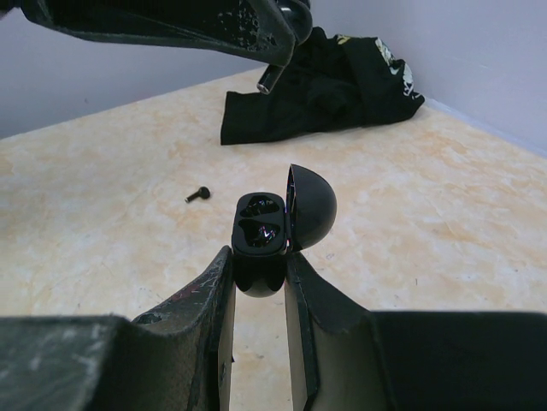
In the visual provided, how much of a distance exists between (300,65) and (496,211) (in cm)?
45.7

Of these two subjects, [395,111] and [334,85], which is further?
[395,111]

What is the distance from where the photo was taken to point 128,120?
1.951ft

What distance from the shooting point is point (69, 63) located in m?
0.609

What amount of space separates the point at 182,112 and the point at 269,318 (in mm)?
439

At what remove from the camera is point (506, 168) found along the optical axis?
1.579 feet

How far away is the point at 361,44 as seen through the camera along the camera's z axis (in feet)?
1.860

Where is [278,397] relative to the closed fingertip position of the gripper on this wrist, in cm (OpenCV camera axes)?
(0.8, 13.0, 11.5)

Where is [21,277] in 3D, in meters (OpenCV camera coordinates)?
(-0.266, 0.073, 0.350)

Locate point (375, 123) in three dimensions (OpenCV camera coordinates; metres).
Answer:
(0.176, -0.145, 0.574)

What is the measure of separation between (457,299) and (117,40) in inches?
13.77

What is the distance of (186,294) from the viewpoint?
9.3 cm

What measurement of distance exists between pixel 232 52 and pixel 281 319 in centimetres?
25.3

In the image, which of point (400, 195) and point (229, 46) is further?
point (400, 195)

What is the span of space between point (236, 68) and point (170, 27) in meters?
0.733

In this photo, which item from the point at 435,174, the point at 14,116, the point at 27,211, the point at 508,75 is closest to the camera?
the point at 27,211

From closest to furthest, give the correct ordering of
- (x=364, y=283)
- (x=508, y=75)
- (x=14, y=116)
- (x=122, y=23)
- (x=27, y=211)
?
(x=122, y=23) → (x=364, y=283) → (x=27, y=211) → (x=508, y=75) → (x=14, y=116)

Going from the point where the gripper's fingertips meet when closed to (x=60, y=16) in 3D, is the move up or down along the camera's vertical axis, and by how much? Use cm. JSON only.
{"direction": "up", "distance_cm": 8.1}

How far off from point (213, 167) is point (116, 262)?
192 mm

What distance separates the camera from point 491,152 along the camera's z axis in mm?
511

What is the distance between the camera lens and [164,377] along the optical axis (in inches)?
1.89

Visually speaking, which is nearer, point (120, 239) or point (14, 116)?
point (120, 239)

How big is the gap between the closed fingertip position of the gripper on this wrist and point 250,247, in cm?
3.1

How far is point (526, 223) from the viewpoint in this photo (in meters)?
0.400

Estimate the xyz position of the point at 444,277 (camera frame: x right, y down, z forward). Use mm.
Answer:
(177, 72, 346)

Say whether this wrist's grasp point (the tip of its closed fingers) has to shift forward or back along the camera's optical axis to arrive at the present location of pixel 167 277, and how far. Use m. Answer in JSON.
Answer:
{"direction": "forward", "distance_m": 0.199}

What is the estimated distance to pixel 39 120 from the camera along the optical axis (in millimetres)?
632
